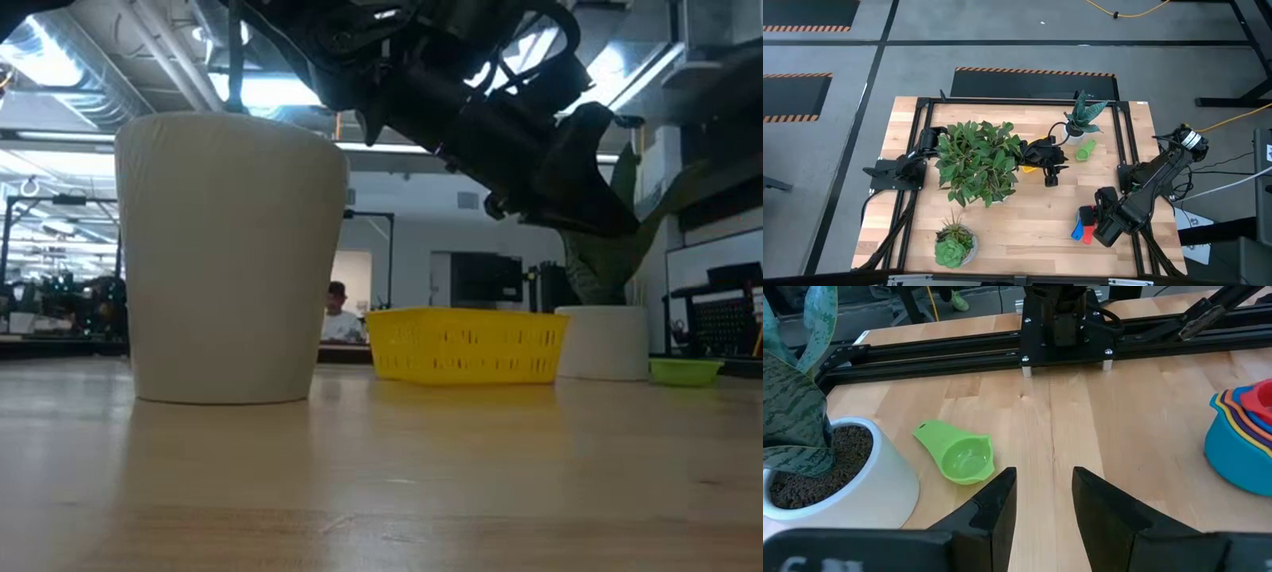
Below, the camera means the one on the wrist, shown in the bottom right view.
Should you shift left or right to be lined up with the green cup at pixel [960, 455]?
left

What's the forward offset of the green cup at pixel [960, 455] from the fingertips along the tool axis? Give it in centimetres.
~14.2 centimetres

